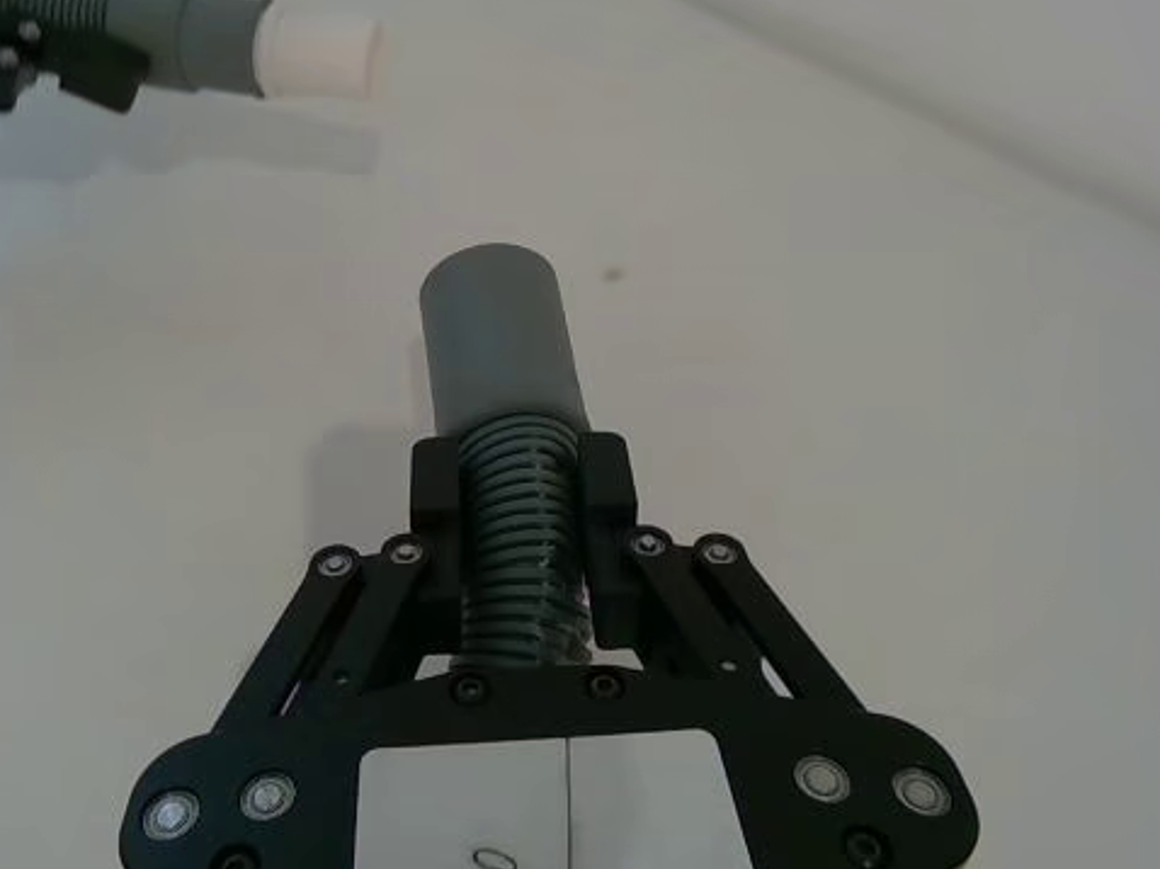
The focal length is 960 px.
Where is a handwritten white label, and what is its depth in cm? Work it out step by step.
Position in the image: (527, 855)
Opposite edges: (357, 841), (743, 841)
Span in pixels = 743 - 357 = 386 px
Actual span ≈ 4.1 cm
Distance from the camera = focal length × actual span / span in pixels = 960 × 4.1 / 386 = 10.2 cm
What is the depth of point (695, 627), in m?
0.139
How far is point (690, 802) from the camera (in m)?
0.105
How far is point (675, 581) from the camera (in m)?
0.147
